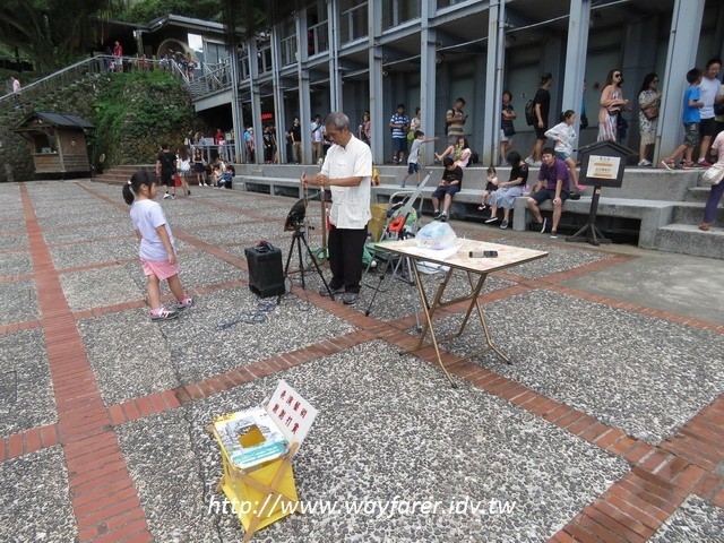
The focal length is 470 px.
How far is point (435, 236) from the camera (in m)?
3.262
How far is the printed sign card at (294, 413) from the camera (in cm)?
212.5
